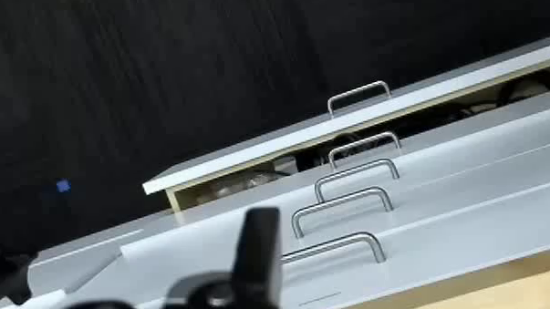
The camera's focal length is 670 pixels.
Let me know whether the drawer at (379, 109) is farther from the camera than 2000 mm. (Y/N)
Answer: N
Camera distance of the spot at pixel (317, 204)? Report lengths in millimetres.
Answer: 755
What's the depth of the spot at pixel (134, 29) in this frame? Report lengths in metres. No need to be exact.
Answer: 1.35
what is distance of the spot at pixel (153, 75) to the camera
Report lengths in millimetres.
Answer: 1360
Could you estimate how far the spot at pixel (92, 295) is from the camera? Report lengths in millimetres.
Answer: 807
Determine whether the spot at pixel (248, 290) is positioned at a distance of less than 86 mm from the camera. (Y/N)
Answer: N
